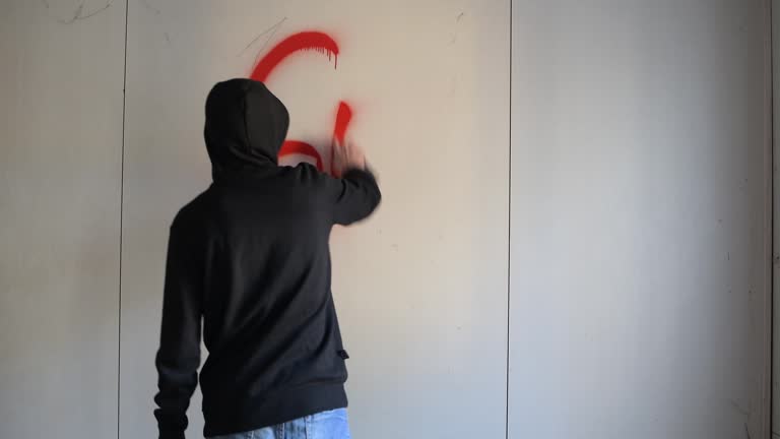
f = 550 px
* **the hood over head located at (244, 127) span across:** 241 millimetres
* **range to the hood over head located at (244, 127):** 1625 millimetres
